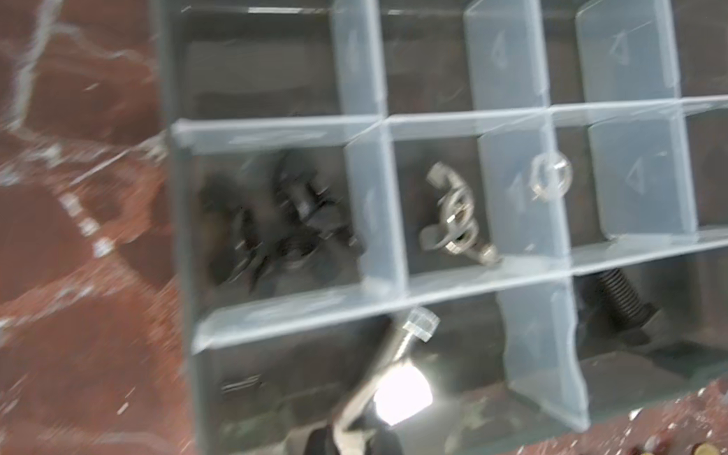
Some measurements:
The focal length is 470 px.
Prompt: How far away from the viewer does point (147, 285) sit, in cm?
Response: Around 20 cm

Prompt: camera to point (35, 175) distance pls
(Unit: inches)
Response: Around 7 in

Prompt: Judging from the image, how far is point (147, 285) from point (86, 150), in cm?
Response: Around 6 cm

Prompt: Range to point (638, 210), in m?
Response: Around 0.24 m

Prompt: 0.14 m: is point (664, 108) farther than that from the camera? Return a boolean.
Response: True

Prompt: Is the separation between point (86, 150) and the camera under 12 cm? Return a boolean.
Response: False

